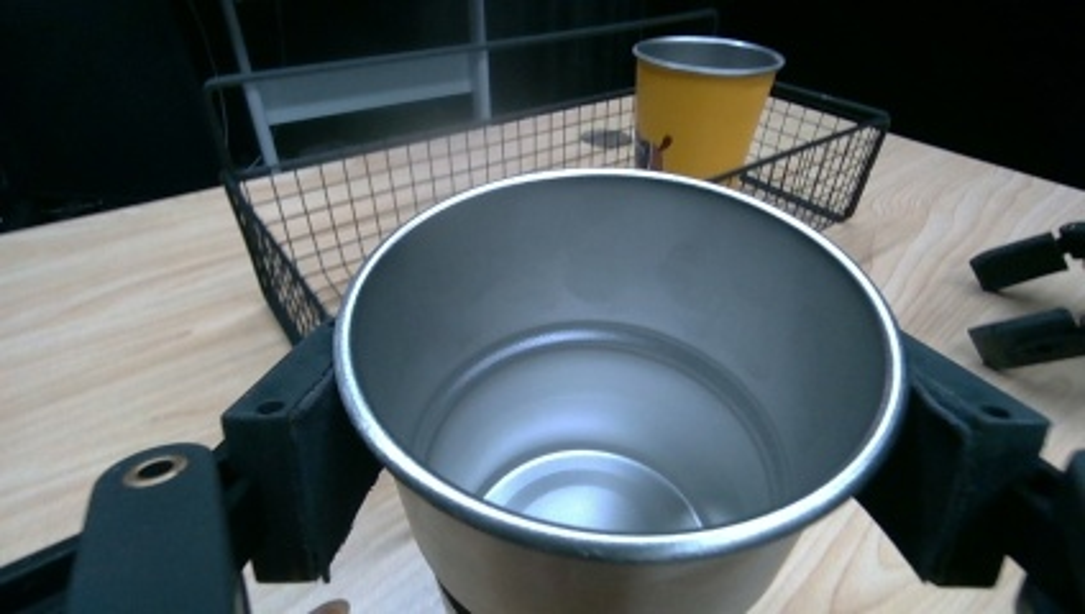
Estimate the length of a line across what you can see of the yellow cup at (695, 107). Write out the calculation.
Physical span ~ 6.9 cm
Edge pixels: (635, 107), (761, 107)
Span in pixels = 761 - 635 = 126 px
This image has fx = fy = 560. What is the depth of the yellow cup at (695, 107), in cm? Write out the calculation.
Depth = focal length * physical span / span in pixels = 560 * 6.9 / 126 = 30.7 cm
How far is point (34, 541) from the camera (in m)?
0.199
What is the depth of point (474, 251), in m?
0.095
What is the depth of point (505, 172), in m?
0.459
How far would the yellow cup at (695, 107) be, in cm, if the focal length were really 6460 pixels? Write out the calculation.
Depth = focal length * physical span / span in pixels = 6460 * 6.9 / 126 = 353.8 cm
